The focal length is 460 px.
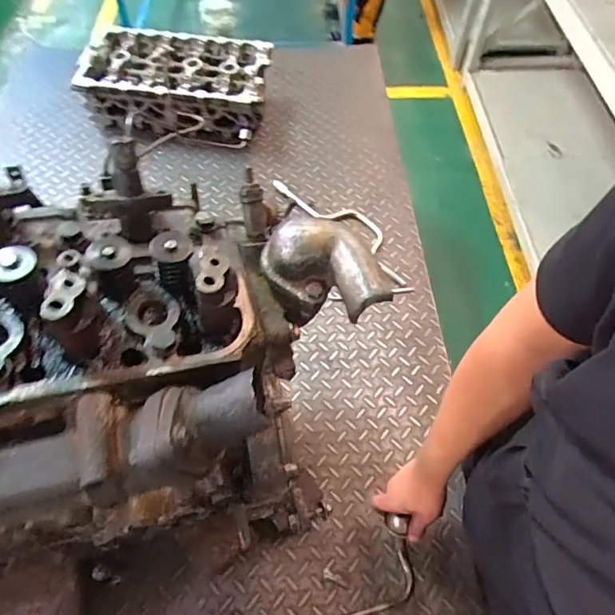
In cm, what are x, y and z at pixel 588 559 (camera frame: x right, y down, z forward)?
(15.9, 14.3, 26.2)

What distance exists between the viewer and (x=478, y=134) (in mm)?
2211

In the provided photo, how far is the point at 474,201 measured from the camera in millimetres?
2055

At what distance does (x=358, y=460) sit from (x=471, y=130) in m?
1.957

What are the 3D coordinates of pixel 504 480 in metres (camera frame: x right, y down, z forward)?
(0.186, 0.163, 0.438)

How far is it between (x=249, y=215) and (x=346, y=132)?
0.959 m

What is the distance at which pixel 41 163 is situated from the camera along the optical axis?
116.6cm

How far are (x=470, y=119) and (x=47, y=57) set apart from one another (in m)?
1.829

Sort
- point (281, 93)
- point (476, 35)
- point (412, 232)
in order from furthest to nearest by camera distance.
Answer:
point (476, 35), point (281, 93), point (412, 232)

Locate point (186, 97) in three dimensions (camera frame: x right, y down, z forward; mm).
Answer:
(-298, -518, 1140)

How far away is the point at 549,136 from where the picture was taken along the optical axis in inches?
83.16

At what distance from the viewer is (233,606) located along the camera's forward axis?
0.682 meters

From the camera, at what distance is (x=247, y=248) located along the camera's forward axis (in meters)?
0.401

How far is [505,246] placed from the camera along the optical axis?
1.863m

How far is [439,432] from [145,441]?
36.9 centimetres

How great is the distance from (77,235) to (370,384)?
0.617 m

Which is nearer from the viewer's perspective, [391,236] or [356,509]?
[356,509]

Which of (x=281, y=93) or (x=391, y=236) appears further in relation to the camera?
(x=281, y=93)

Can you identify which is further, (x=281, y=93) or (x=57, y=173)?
(x=281, y=93)

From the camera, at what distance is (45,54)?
1502 mm

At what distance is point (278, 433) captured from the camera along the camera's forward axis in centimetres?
49.8

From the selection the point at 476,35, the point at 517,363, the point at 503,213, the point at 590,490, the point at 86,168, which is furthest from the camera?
the point at 476,35
